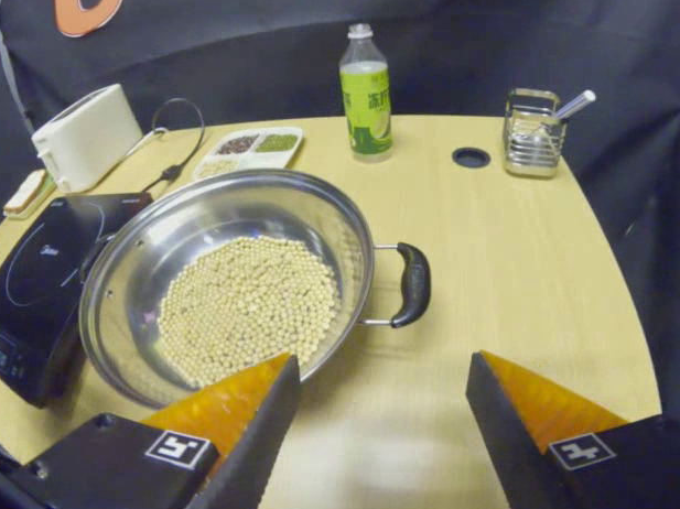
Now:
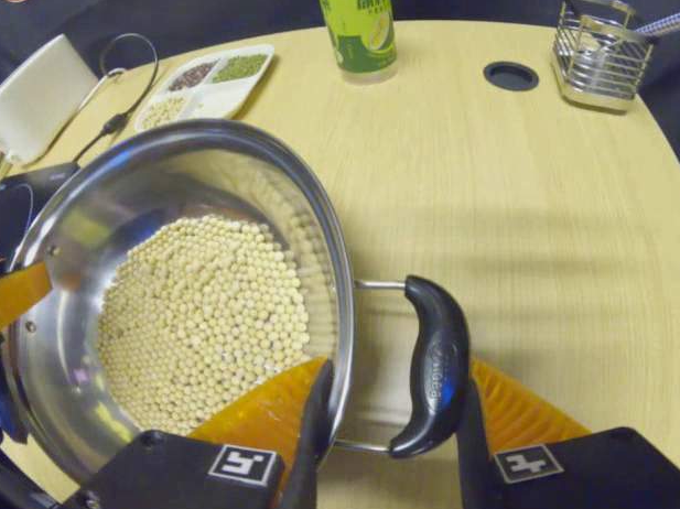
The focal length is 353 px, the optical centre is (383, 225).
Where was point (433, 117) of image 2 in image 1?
[415, 187]
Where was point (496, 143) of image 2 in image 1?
[456, 203]
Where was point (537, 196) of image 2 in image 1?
[481, 234]
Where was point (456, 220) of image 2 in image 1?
[427, 248]
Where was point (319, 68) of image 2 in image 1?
[337, 149]
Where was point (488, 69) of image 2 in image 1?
[455, 154]
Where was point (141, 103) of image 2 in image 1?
[192, 159]
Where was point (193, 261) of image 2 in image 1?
[250, 262]
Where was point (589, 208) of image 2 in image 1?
[517, 241]
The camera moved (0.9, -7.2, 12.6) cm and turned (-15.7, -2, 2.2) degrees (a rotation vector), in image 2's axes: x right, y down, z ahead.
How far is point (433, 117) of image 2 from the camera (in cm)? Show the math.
Same point in image 1: (415, 187)
Lens distortion: too large to triangulate
Estimated depth ≈ 29.3 cm
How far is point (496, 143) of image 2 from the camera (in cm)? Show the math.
Same point in image 1: (456, 203)
Lens distortion: too large to triangulate
Estimated depth ≈ 26.8 cm
